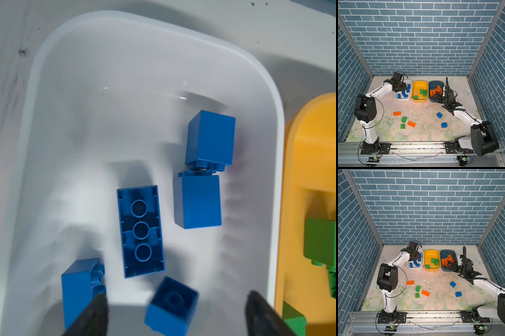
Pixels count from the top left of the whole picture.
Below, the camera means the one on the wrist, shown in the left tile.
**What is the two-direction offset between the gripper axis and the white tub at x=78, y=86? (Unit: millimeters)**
left by 72, up by 72

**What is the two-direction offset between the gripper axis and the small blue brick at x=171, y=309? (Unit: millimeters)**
left by 3, down by 70

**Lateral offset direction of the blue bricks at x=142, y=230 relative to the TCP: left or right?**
left

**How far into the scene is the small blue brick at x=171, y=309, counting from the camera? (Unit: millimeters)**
162

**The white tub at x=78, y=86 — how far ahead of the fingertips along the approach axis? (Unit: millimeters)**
110

